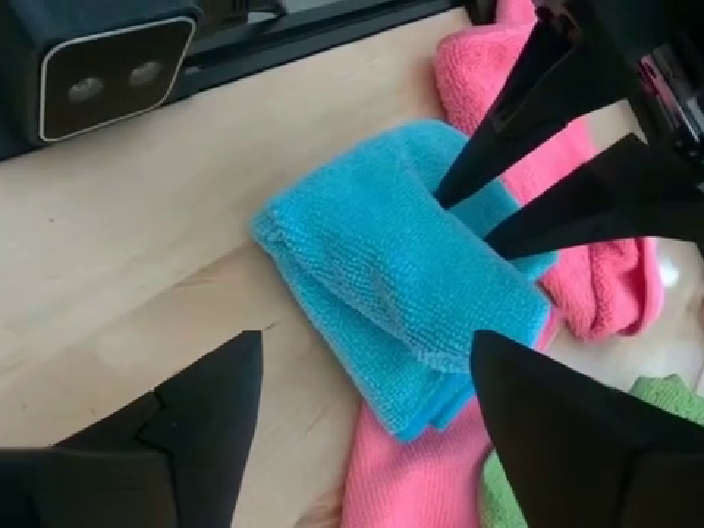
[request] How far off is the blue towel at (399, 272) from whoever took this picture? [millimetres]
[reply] approx. 154 mm
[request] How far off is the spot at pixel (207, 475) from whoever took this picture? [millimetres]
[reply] approx. 69 mm
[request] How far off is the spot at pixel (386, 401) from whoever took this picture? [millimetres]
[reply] approx. 173 mm
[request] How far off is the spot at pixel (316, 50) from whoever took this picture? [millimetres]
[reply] approx. 219 mm
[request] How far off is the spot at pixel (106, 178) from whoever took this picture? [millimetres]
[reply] approx. 152 mm
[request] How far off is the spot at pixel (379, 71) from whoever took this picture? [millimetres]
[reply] approx. 242 mm
